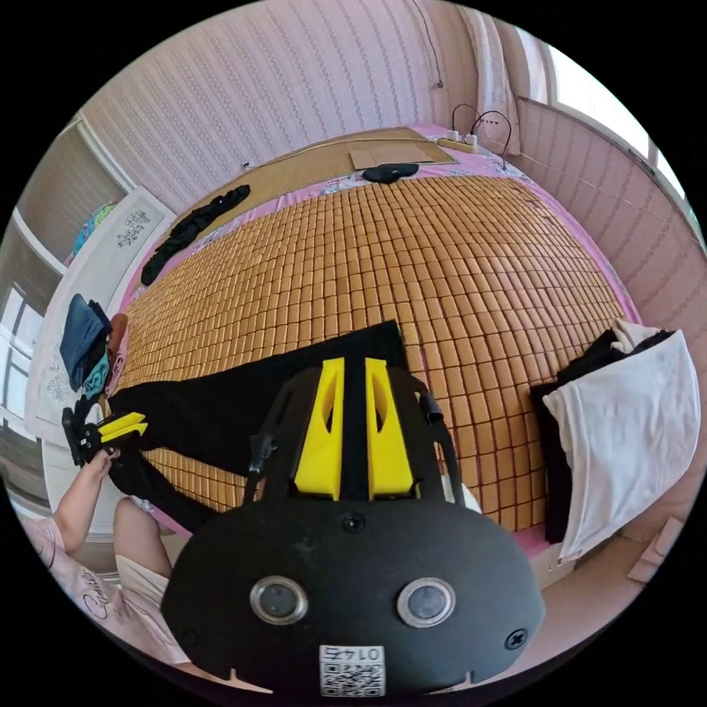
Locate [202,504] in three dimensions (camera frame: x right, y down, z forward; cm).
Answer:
(-29.0, 27.0, 26.8)

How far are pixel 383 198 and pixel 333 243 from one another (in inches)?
8.22

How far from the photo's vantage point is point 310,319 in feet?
1.152

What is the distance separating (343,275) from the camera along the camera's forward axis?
36.7 centimetres

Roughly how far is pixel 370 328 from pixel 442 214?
13.31 inches

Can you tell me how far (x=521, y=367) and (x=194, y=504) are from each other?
24.15 inches

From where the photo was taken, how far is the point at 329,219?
454 mm

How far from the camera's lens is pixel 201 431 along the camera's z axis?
0.321m

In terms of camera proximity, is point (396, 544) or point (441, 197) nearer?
point (396, 544)

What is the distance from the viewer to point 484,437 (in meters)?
0.222

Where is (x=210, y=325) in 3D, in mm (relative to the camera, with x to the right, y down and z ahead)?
(-347, -87, 421)

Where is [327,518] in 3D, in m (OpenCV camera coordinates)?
(-0.007, 0.041, 0.045)

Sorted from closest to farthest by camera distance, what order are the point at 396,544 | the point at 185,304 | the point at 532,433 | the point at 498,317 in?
the point at 396,544 < the point at 532,433 < the point at 498,317 < the point at 185,304

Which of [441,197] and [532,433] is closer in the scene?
[532,433]

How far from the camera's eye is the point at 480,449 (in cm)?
21.9

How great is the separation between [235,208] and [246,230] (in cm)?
34.2

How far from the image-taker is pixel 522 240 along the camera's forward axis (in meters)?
0.312

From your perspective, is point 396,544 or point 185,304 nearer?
point 396,544

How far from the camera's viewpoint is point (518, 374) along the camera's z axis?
0.767ft

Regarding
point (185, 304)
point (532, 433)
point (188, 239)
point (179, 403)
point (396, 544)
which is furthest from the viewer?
point (188, 239)

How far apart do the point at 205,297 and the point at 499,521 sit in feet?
2.520

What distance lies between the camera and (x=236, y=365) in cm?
35.5

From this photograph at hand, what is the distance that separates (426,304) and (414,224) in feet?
0.720
